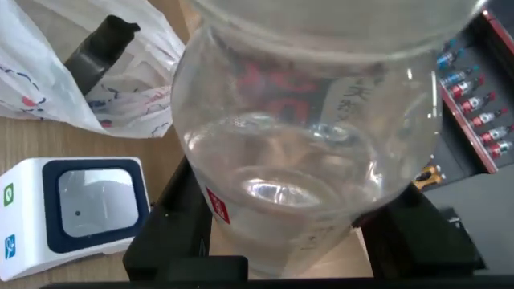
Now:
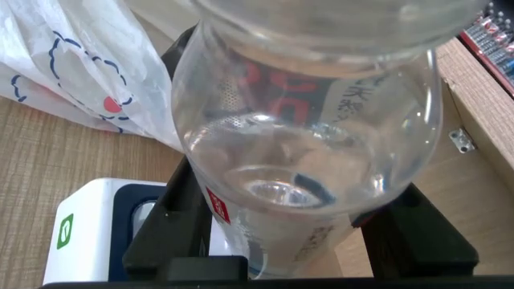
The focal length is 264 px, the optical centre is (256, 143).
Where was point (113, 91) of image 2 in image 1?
[28, 94]
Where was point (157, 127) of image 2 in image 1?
[70, 117]
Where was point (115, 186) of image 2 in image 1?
[42, 163]
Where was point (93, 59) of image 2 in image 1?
[6, 71]
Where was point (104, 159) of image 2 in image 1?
[29, 142]
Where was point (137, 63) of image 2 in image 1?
[46, 71]
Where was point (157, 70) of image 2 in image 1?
[63, 76]
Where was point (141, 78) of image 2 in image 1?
[51, 83]
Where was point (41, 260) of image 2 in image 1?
out of view
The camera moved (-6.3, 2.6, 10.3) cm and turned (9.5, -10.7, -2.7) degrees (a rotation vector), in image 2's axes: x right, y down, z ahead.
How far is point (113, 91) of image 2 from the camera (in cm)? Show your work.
Same point in image 1: (28, 94)
Lens distortion: small
Corrected for the turn = (28, 94) rotated by (-9.5, 10.7, 2.7) degrees = (107, 134)
Parallax in y = 134 - 91 = 43 px
Pixels from centre = 134 - 143 = -9 px
Depth = (focal length · move down - pixels from centre · move ahead) / parallax = (264 · 2.6 - (-9) · 10.3) / 43 = (686.4 - (-92.7)) / 43 = 779.1 / 43 = 18.1 cm
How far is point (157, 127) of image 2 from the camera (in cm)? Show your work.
Same point in image 1: (70, 117)
Lens distortion: small
Corrected for the turn = (70, 117) rotated by (-9.5, 10.7, 2.7) degrees = (137, 155)
Parallax in y = 155 - 127 = 28 px
Pixels from centre = 155 - 143 = 12 px
Depth = (focal length · move down - pixels from centre · move ahead) / parallax = (264 · 2.6 - 12 · 10.3) / 28 = (686.4 - 123.6) / 28 = 562.8 / 28 = 20.1 cm
